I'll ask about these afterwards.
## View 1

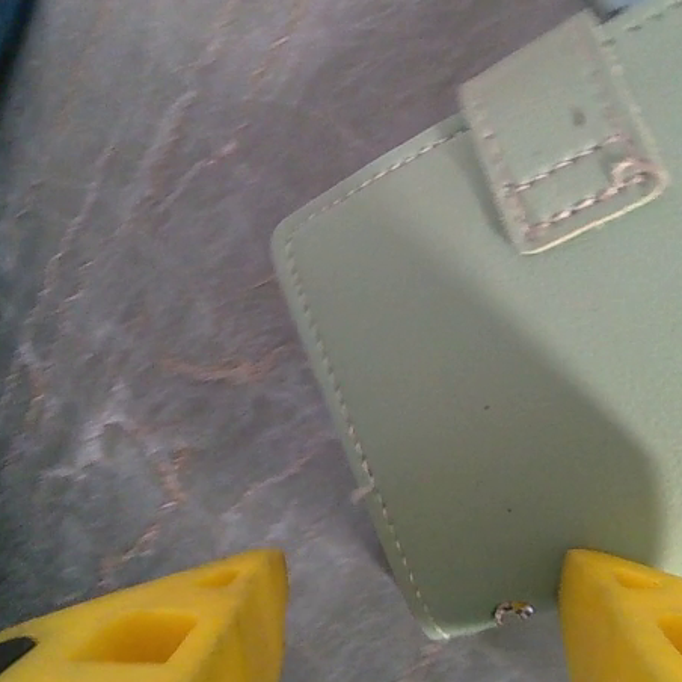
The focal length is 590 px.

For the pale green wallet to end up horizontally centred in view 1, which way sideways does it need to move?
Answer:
left
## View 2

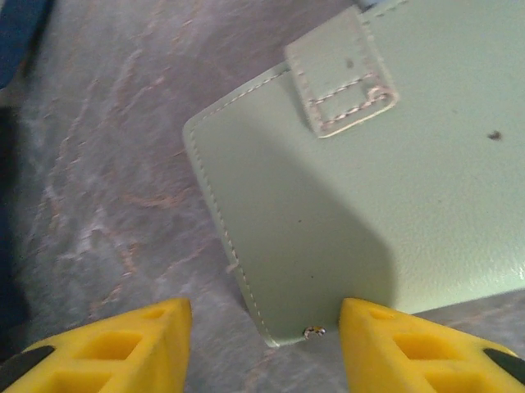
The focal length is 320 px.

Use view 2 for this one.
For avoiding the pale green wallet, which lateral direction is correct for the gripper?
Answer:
left
